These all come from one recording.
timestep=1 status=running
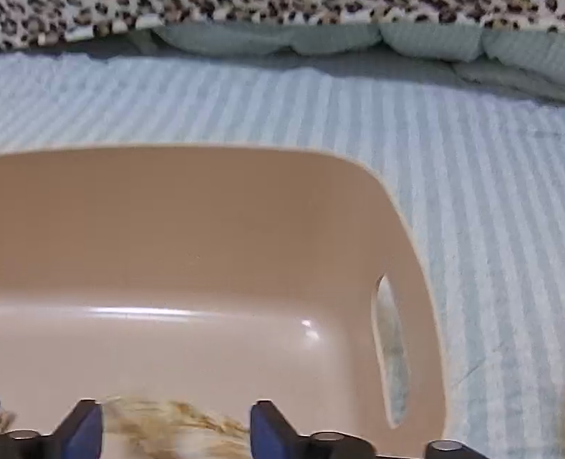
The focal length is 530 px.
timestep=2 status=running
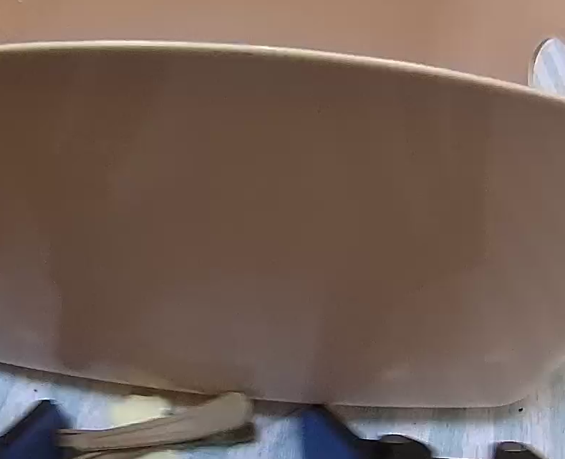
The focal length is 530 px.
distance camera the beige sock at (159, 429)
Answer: About 13.6 centimeters
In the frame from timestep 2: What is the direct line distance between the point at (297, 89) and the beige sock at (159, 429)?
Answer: About 10.4 centimeters
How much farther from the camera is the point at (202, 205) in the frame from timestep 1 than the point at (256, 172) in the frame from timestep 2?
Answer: 21.8 centimeters
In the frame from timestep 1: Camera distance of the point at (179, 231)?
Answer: About 31.0 centimeters
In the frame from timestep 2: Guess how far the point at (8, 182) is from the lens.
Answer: About 8.6 centimeters
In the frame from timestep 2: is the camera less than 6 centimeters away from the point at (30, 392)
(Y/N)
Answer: N
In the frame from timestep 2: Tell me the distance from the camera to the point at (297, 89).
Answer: About 7.3 centimeters
